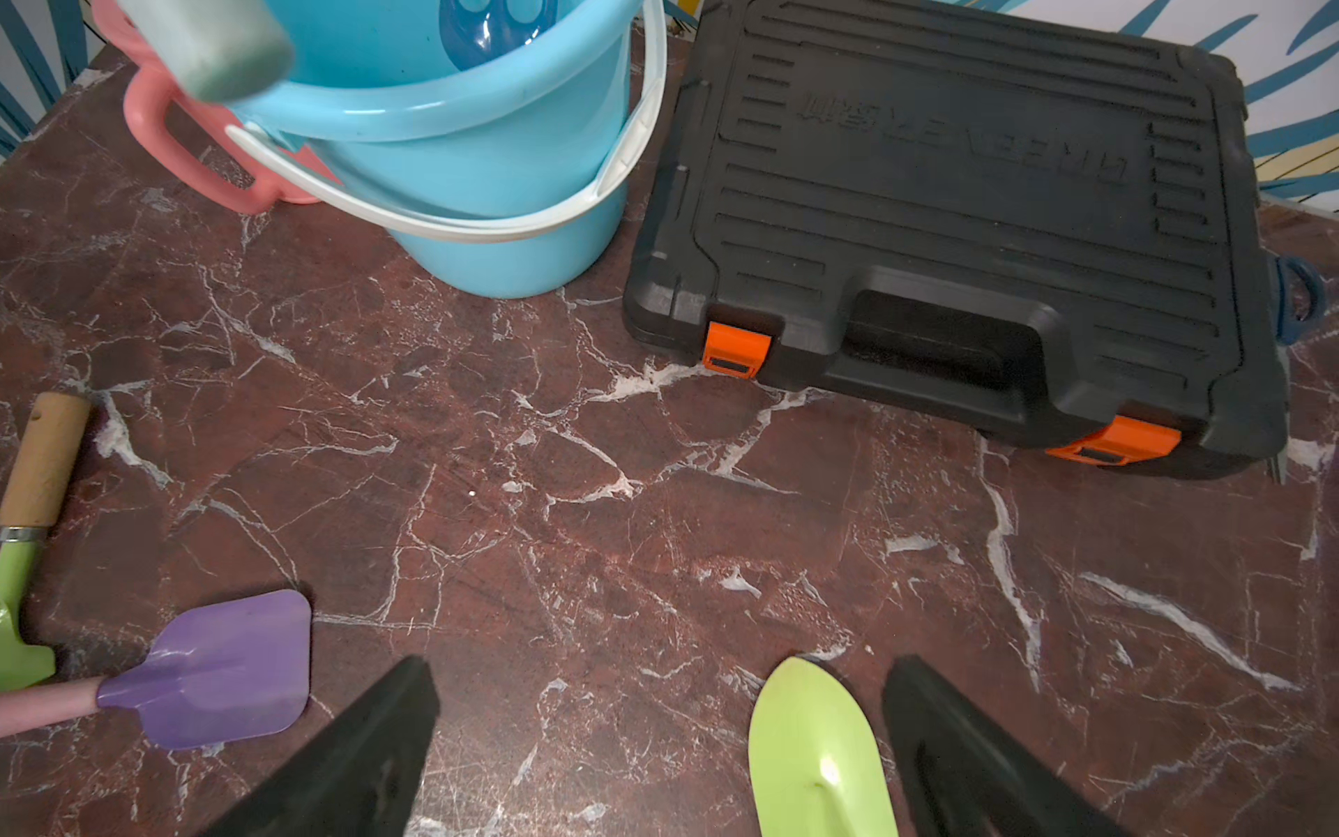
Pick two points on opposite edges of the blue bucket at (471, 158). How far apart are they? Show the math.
Physical span ~ 17.4 cm
Opposite edges: (244, 148), (644, 148)
Span in the image = 644 - 244 = 400 px
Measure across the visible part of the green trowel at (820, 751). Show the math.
Physical span ~ 7.2 cm
Opposite edges: (750, 766), (875, 740)
Span in the image = sqrt((875 - 750)**2 + (766 - 740)**2) = 128 px
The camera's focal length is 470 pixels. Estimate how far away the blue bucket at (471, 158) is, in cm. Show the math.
Depth = focal length * physical span / span in the image = 470 * 17.4 / 400 = 20.4 cm
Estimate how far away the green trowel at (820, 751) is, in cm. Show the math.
Depth = focal length * physical span / span in the image = 470 * 7.2 / 128 = 26.4 cm
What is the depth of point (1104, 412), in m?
0.252
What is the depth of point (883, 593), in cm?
29.4
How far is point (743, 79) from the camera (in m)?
0.306
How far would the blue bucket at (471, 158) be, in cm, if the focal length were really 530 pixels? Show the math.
Depth = focal length * physical span / span in the image = 530 * 17.4 / 400 = 23.1 cm
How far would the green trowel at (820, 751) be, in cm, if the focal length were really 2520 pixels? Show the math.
Depth = focal length * physical span / span in the image = 2520 * 7.2 / 128 = 141.8 cm
